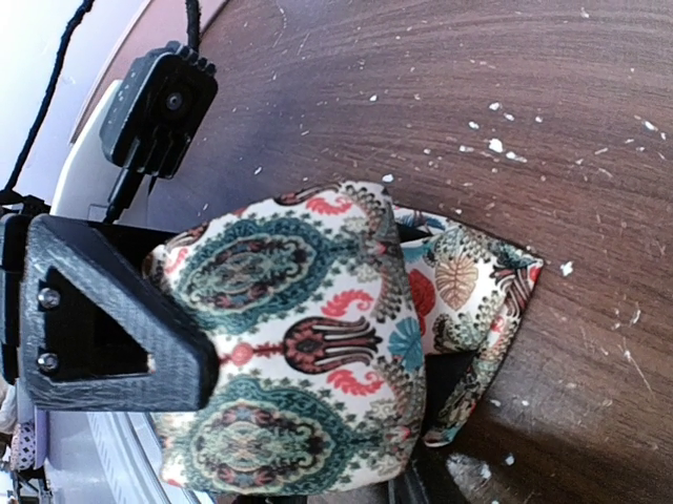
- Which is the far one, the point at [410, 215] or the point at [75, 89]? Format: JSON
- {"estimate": "point at [75, 89]"}
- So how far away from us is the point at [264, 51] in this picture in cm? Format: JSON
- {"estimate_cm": 22.6}
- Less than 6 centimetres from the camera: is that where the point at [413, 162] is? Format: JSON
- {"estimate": false}
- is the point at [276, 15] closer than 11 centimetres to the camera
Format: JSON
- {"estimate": false}
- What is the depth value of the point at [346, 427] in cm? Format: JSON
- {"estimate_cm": 6.3}
